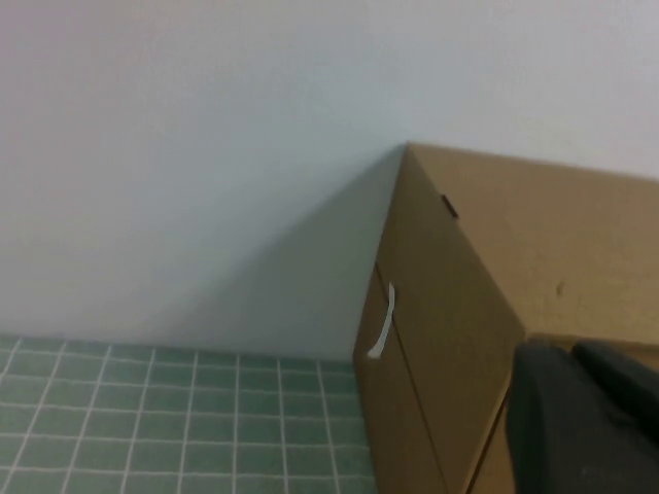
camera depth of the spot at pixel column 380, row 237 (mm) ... 696
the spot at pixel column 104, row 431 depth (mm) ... 632
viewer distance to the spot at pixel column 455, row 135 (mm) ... 637
